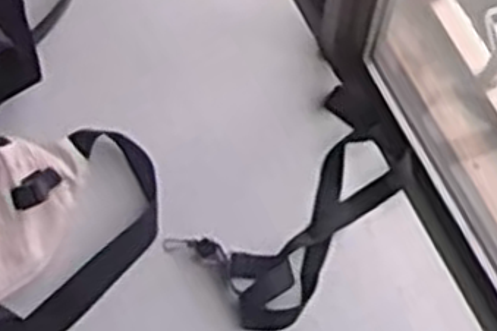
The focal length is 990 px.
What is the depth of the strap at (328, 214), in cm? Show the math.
Opposite edges: (232, 307), (407, 148)
Physical size: about 23.7 cm
Size in the image = sqrt((407 - 232)^2 + (307 - 148)^2) = 236 px
Depth = focal length * physical size / size in the image = 990 * 23.7 / 236 = 99.4 cm
